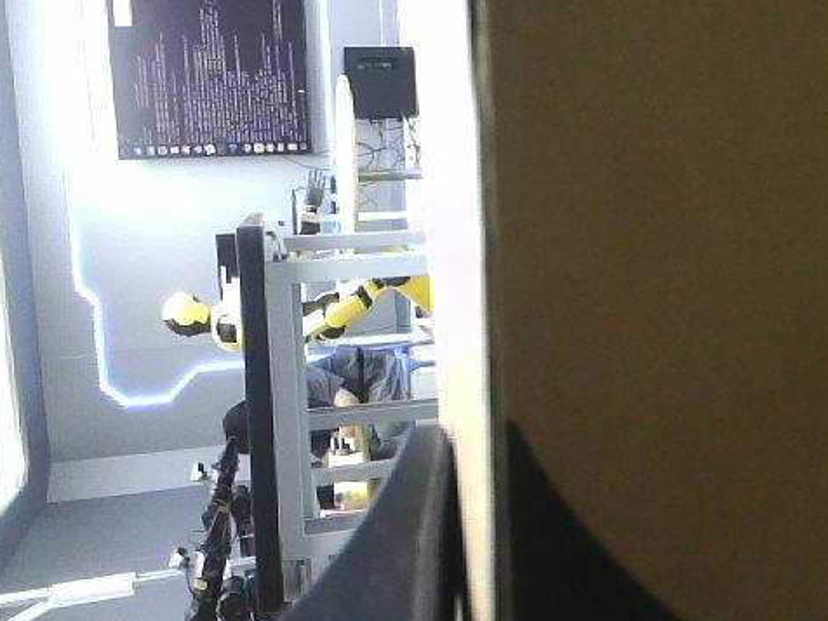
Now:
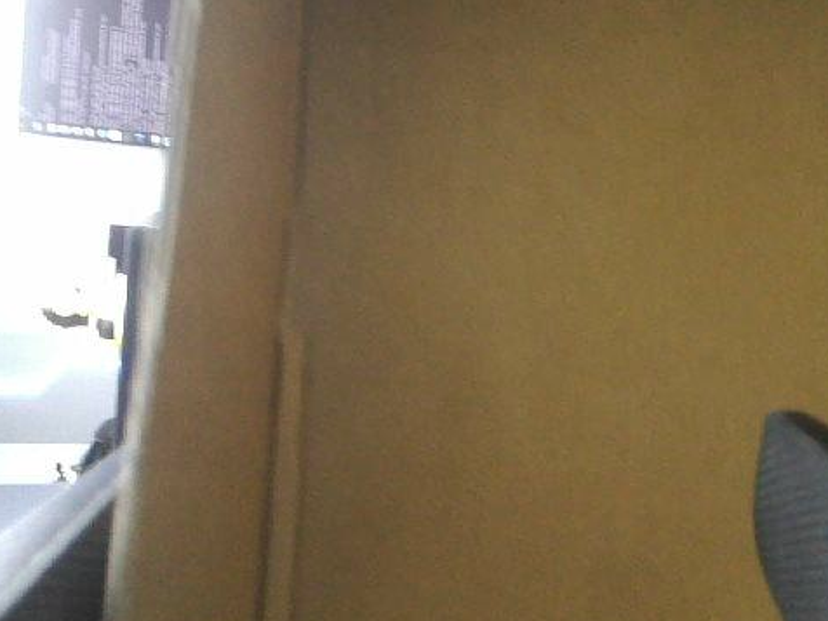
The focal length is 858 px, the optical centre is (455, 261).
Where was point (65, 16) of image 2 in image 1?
[148, 42]
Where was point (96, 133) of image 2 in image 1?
[193, 149]
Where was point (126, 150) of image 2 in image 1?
[223, 162]
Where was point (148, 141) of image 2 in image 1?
[242, 150]
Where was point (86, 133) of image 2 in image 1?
[183, 150]
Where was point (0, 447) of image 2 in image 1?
[146, 457]
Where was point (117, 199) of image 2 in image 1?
[221, 207]
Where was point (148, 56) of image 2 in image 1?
[231, 68]
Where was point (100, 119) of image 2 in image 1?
[195, 136]
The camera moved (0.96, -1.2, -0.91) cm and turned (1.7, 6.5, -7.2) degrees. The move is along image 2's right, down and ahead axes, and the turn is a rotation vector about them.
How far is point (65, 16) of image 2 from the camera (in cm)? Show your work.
In image 1: (148, 42)
Lens distortion: small
Without the rotation = (148, 42) rotated by (-1.7, -6.5, 7.2) degrees = (66, 15)
Disparity in x = 66 - 65 = 1 px, too small to triangulate
Depth ≈ 547.0 cm
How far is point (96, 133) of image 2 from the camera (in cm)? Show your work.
In image 1: (193, 149)
Lens distortion: small
Without the rotation = (193, 149) rotated by (-1.7, -6.5, 7.2) degrees = (99, 131)
Disparity in x = 99 - 96 = 3 px, too small to triangulate
Depth ≈ 565.9 cm
